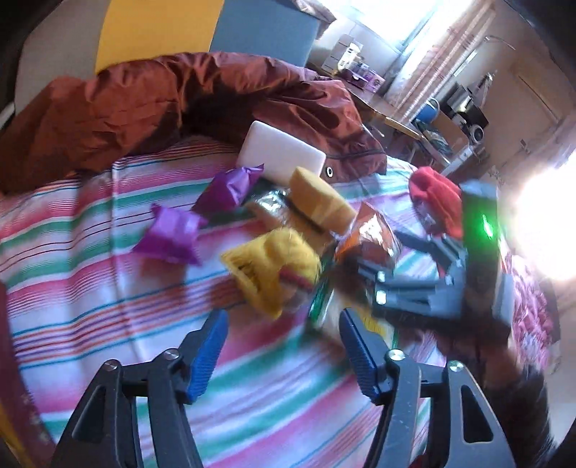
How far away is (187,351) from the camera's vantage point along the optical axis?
3.00 inches

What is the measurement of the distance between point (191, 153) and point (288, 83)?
16.0cm

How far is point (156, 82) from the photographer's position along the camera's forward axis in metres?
0.14

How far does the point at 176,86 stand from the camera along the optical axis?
164mm

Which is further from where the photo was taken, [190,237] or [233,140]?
[233,140]

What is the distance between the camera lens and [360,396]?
16.9cm

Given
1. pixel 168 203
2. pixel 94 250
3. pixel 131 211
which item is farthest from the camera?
pixel 168 203

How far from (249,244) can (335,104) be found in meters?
0.25

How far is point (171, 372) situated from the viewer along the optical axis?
0.06 meters

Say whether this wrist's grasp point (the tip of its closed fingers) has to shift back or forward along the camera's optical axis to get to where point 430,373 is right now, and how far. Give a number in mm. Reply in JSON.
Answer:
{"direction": "back", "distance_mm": 68}

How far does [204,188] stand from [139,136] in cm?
9.9

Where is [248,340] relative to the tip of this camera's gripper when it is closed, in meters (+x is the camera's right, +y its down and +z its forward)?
(-0.027, 0.035, 0.032)

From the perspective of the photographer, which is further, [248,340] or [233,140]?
[233,140]

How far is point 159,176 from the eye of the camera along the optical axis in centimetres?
19.9

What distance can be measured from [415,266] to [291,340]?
0.25m

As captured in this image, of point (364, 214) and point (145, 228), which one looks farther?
point (364, 214)

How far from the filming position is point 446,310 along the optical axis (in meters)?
0.12

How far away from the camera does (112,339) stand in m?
0.12

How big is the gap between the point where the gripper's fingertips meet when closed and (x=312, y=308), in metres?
0.07

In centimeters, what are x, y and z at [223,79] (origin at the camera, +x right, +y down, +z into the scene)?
(-6.8, -19.7, 18.9)

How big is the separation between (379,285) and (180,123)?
0.871 feet

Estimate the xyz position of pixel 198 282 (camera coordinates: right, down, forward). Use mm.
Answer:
(-68, 25, 169)

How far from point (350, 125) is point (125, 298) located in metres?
0.37

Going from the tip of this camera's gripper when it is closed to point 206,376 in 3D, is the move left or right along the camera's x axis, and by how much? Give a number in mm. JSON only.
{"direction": "left", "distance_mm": 31}

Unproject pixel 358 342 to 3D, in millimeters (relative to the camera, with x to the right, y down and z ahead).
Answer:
(32, 39, 86)

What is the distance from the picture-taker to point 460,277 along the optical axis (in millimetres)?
141

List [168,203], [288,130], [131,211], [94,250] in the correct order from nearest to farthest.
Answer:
1. [94,250]
2. [131,211]
3. [168,203]
4. [288,130]
